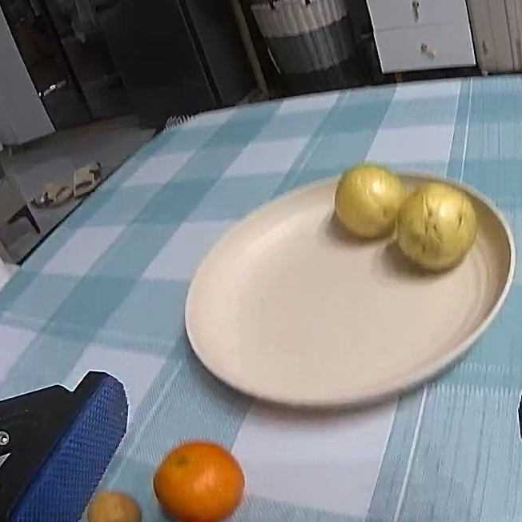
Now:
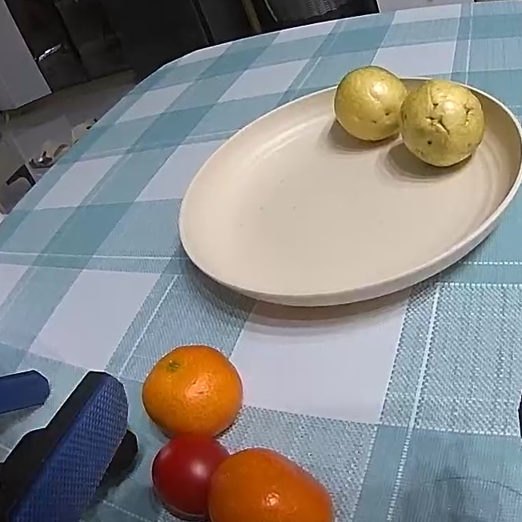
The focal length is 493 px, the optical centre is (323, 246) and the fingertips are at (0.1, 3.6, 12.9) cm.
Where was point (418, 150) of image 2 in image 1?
[412, 254]
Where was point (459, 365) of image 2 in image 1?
[440, 467]
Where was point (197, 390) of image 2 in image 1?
[204, 483]
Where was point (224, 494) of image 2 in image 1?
out of view
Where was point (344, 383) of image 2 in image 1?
[335, 480]
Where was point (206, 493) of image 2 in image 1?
out of view
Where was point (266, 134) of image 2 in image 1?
[267, 224]
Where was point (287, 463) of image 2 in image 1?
out of view
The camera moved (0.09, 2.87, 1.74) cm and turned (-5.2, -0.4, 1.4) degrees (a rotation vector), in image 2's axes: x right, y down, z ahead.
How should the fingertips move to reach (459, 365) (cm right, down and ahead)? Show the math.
Same point in image 1: (440, 467)
Lens distortion: too large to triangulate
Depth: about 17.8 cm
Right of the camera: about 5.1 cm
Down from the camera: about 4.5 cm
Offset = (right, down, depth) - fingertips = (5.1, 4.5, 17.8) - (0.1, 3.6, 12.9) = (5.0, 0.9, 4.9) cm
Is that point where the fingertips would close? no
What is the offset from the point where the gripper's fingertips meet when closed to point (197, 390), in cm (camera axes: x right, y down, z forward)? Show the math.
Same point in image 1: (204, 483)
Lens distortion: too large to triangulate
Depth: about 17.1 cm
Right of the camera: about -4.6 cm
Down from the camera: about 5.3 cm
Offset = (right, down, depth) - fingertips = (-4.6, 5.3, 17.1) - (0.1, 3.6, 12.9) = (-4.7, 1.7, 4.2) cm
Is that point where the fingertips would close? no
